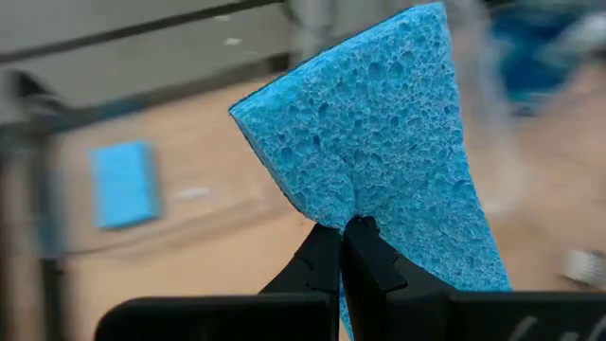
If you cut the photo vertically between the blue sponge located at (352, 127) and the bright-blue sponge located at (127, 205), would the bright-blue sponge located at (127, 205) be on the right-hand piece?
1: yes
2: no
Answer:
2
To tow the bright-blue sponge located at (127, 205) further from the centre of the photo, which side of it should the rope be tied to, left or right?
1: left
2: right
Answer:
1
